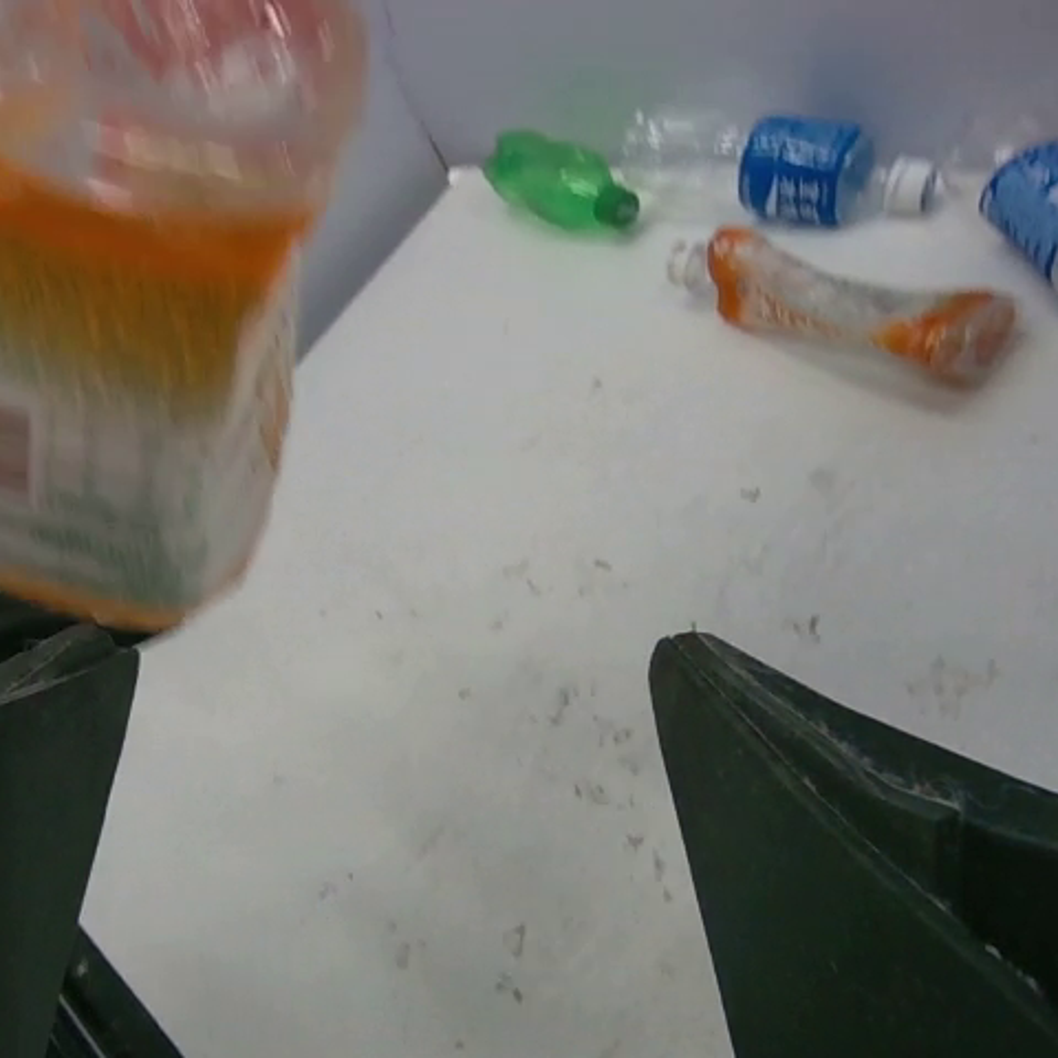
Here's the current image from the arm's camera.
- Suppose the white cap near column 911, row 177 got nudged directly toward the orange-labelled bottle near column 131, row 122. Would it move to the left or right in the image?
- Left.
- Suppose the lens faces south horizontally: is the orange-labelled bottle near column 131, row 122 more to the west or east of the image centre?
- East.
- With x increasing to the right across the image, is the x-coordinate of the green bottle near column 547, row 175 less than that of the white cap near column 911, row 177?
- Yes.
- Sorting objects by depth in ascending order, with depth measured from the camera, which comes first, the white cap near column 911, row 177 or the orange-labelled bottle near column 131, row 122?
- The orange-labelled bottle.
